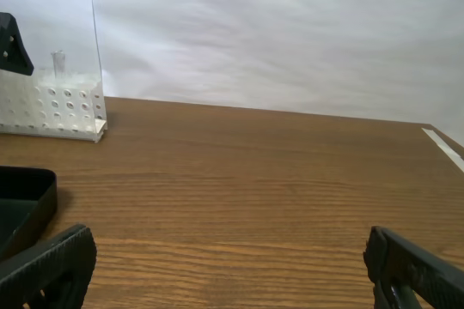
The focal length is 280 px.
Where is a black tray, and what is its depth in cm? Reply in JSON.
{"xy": [5, 196], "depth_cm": 32.1}
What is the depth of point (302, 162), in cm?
47.0
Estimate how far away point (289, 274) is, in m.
0.29
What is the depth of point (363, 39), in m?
0.56
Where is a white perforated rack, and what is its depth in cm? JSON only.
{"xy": [44, 106], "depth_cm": 41.4}
